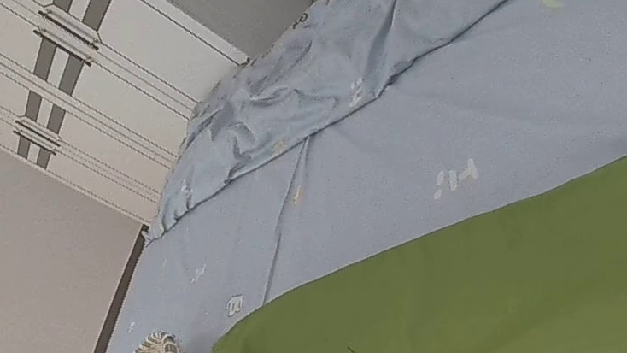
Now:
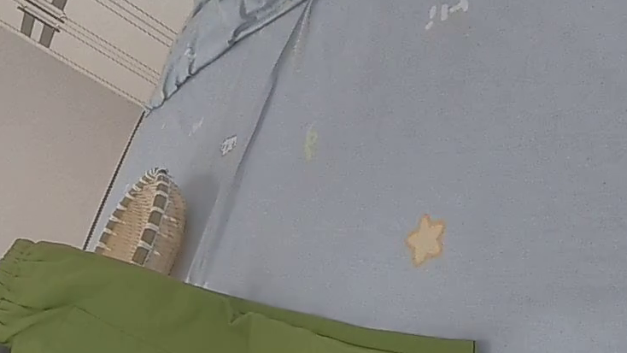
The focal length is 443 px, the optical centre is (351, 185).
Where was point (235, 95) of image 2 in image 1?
[236, 245]
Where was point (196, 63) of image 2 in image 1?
[194, 199]
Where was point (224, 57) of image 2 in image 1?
[221, 196]
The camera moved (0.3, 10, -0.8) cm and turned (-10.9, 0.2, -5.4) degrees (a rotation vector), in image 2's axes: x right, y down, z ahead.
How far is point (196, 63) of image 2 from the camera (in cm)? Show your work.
In image 1: (194, 199)
Lens distortion: too large to triangulate
Depth ≈ 105.0 cm
